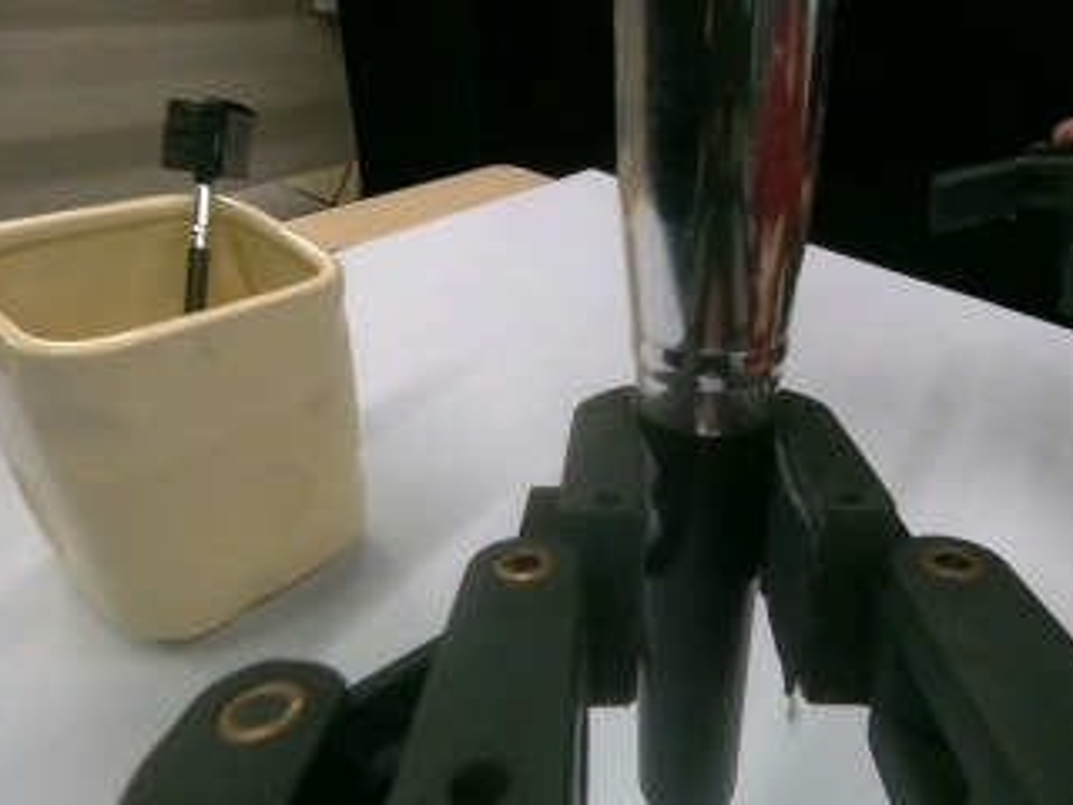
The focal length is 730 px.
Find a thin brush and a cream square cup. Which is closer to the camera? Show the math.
Thin brush: at (206, 125), depth ≈ 22.8 cm
Cream square cup: at (176, 424), depth ≈ 17.8 cm
Compare the depths: 17.8 < 22.8
Closer: cream square cup
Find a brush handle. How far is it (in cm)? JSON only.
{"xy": [199, 276], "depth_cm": 22.6}
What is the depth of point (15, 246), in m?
0.20
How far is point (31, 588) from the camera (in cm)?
23.0
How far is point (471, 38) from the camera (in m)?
1.34
